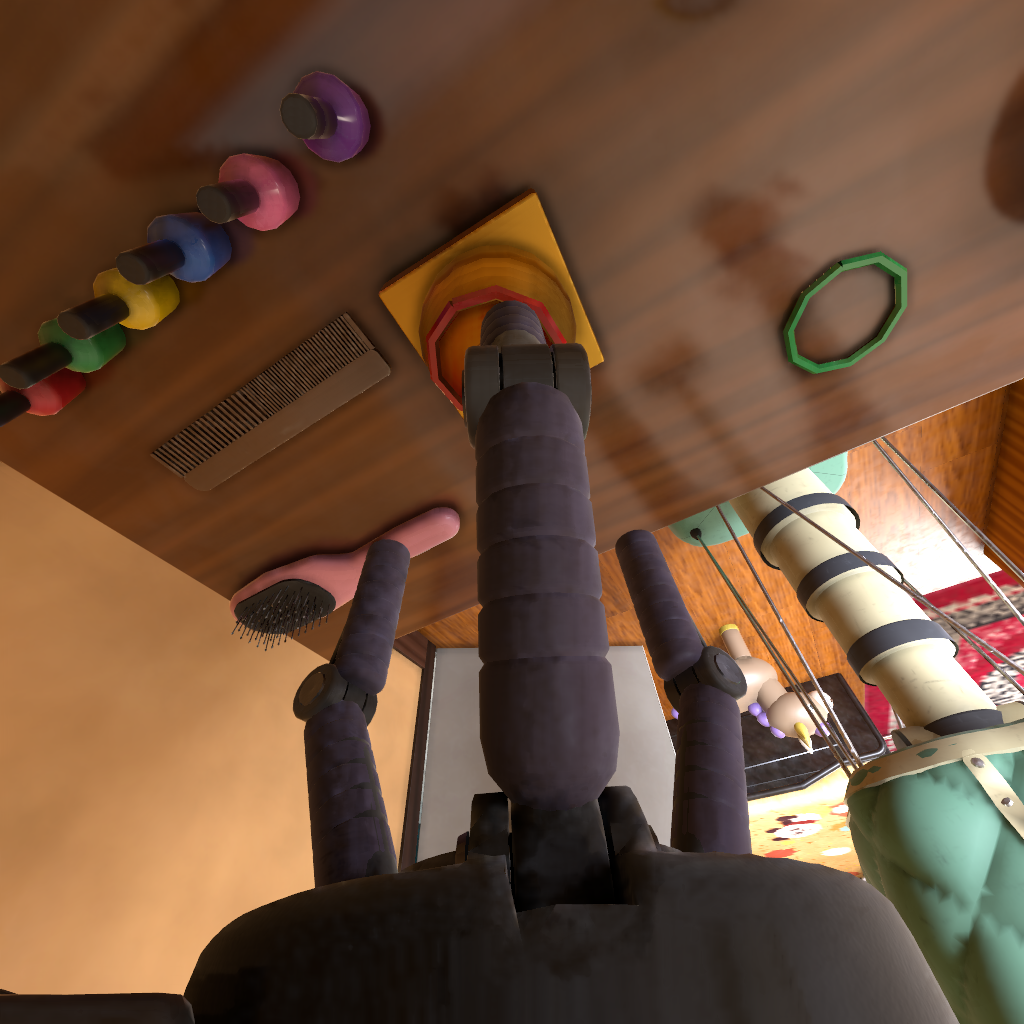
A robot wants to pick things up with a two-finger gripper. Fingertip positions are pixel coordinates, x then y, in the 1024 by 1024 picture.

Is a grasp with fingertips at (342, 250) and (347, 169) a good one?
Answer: No

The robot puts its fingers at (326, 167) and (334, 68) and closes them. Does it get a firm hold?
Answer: Yes

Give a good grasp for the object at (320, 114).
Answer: [[317, 54], [336, 172]]

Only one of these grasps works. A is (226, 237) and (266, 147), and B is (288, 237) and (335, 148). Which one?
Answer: A

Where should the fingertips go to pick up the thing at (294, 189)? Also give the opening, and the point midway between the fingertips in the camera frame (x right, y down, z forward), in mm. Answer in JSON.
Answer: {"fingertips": [[226, 144], [272, 240]], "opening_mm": 34, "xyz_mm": [-110, -133, 188]}

